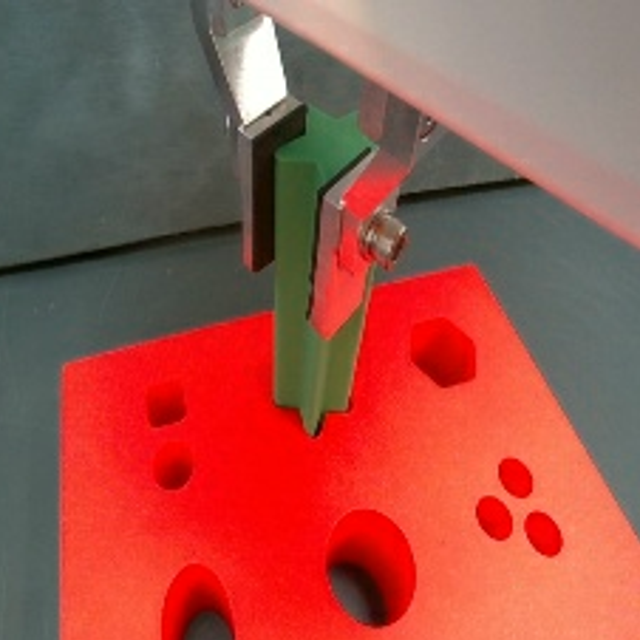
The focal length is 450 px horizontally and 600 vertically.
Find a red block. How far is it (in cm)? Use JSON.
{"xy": [508, 573], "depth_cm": 17.6}
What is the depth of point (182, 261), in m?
0.332
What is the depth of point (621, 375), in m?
0.293
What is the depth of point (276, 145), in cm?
13.2
